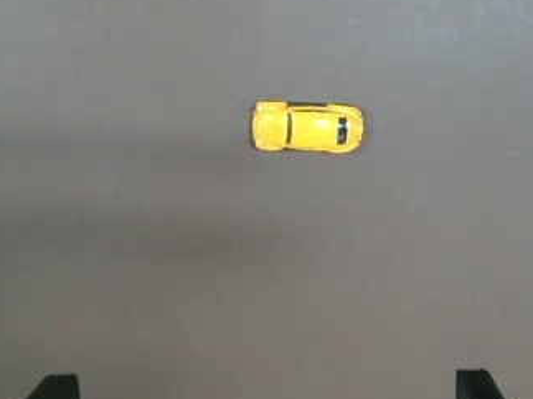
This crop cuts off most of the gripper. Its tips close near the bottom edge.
If the end effector should aim straight at the car at <306, 127>, what in-plane move is needed? I need it in cm.
=> Right by 0.9 centimeters, then up by 3.0 centimeters
From the fingertips, how far forward (along the gripper axis) is the car at <306, 127>? I need it in cm.
=> 42.9 centimeters
